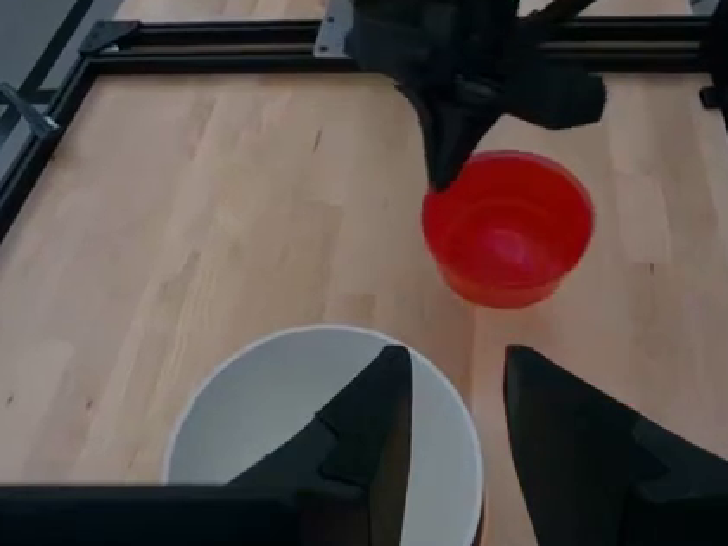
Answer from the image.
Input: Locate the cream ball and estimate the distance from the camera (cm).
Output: not in this picture
